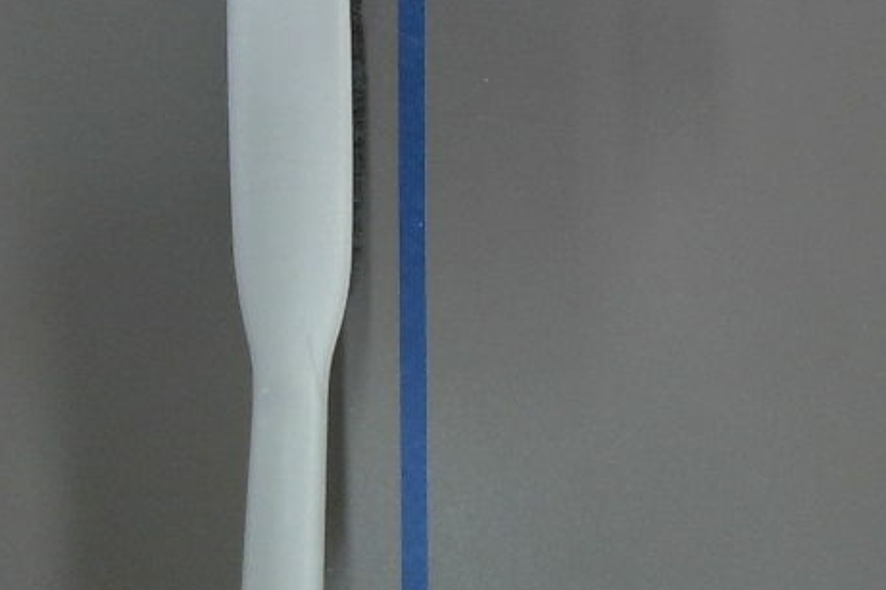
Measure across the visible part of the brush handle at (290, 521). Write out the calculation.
Actual size: about 2.5 cm
Endpoints: (247, 520), (324, 522)
Size in pixels = sqrt((324 - 247)^2 + (522 - 520)^2) = 77 px
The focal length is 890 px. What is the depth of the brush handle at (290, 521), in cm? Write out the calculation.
Depth = focal length * actual size / size in pixels = 890 * 2.5 / 77 = 28.9 cm
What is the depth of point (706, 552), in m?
0.340
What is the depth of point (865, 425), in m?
0.341
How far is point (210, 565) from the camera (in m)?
0.334
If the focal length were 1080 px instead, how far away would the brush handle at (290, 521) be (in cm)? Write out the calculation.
Depth = focal length * actual size / size in pixels = 1080 * 2.5 / 77 = 35.1 cm
